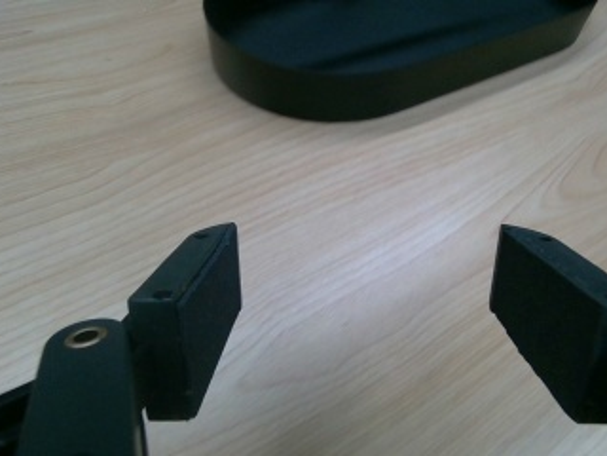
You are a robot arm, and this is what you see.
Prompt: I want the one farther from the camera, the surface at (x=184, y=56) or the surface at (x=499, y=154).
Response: Between the surface at (x=184, y=56) and the surface at (x=499, y=154), the greater distance from the camera belongs to the surface at (x=184, y=56).

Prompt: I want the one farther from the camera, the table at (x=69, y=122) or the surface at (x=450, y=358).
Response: Between the table at (x=69, y=122) and the surface at (x=450, y=358), the greater distance from the camera belongs to the table at (x=69, y=122).

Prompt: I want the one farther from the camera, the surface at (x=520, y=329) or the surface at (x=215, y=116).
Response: Between the surface at (x=520, y=329) and the surface at (x=215, y=116), the greater distance from the camera belongs to the surface at (x=215, y=116).

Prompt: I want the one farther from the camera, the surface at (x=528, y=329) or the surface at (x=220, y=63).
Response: Between the surface at (x=528, y=329) and the surface at (x=220, y=63), the greater distance from the camera belongs to the surface at (x=220, y=63).

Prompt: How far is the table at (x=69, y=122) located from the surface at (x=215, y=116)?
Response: A string stretched from the table at (x=69, y=122) to the surface at (x=215, y=116) would measure 7.7cm.

